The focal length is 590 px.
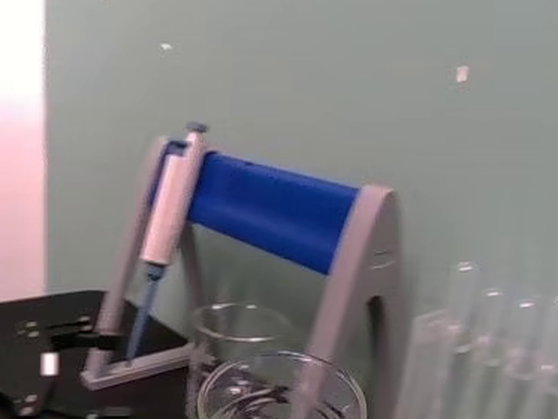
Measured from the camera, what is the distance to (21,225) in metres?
1.09

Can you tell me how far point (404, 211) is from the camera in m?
0.52

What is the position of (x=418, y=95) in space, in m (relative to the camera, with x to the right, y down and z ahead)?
(0.114, -0.093, 0.499)

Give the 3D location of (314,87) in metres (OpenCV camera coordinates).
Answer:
(0.034, -0.117, 0.582)

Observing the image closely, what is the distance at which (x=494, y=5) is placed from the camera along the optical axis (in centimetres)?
44.7

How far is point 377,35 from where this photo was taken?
1.724ft

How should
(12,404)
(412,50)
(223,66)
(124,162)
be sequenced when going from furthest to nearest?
(124,162) > (223,66) > (412,50) > (12,404)

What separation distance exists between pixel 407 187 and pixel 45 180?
80.2 cm

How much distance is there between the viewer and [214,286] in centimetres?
72.9

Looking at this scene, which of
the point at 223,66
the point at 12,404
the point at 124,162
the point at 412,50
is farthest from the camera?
the point at 124,162

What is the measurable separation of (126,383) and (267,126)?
321 millimetres

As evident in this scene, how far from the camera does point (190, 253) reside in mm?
655

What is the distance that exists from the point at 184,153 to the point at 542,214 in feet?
1.00

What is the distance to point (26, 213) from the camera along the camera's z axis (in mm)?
1088

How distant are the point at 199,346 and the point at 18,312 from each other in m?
0.34

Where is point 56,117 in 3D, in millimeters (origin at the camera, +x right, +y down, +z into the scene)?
(-399, -164, 1051)

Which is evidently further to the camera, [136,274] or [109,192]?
[109,192]

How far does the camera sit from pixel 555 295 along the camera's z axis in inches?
16.61

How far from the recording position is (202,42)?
70.9 centimetres

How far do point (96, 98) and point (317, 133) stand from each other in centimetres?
48.1

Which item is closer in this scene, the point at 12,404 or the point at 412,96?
the point at 12,404

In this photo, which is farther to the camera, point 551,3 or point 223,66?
point 223,66

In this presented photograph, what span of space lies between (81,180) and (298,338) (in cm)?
54.2
